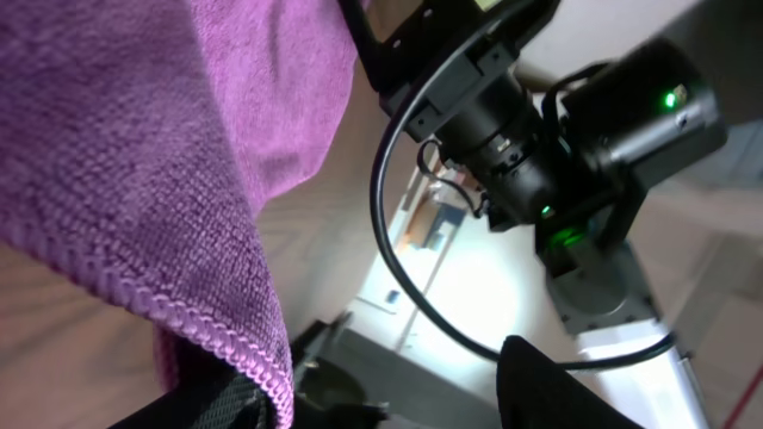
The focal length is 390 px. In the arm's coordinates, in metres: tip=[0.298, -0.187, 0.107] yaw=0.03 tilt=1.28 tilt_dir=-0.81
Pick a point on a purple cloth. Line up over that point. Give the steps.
Purple cloth: at (221, 78)
Where the gripper would land: (4, 168)
Gap right in the picture ≈ 0.074 m
Gap up in the picture ≈ -0.043 m (measured in the arm's xy plane; from this camera angle, the point appears above the landing spot)
Picture right, in the arm's axes = (cos(yaw), sin(yaw)) = (cos(0.03), sin(0.03)) = (1.000, 0.030)
Picture up, in the arm's axes = (-sin(yaw), cos(yaw)) = (-0.030, 1.000)
Move = gap right * picture right + gap up * picture up = 0.074 * (1.000, 0.030) + (-0.043) * (-0.030, 1.000) = (0.075, -0.041) m
New position = tip + move = (0.298, -0.187) + (0.075, -0.041) = (0.373, -0.228) m
Distance to move = sqrt(0.075^2 + (-0.041)^2) = 0.085 m
Lined up to begin with (within 0.02 m)? 0.085 >= 0.02, so no
